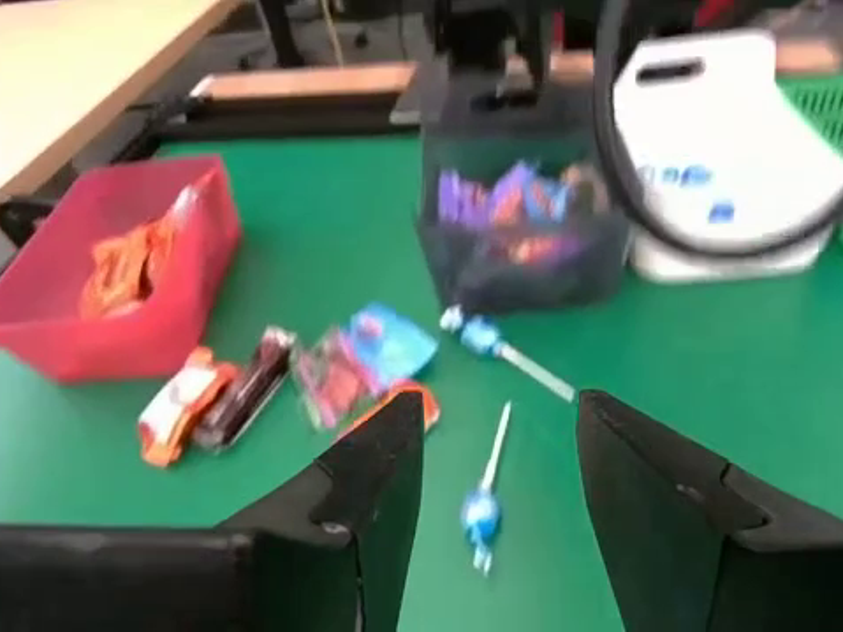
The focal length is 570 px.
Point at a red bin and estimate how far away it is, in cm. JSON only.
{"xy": [136, 344], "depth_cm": 36.3}
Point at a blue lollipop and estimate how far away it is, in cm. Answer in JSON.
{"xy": [481, 516], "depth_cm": 27.7}
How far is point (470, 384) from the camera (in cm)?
35.1
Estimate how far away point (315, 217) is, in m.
0.496
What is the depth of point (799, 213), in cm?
33.9
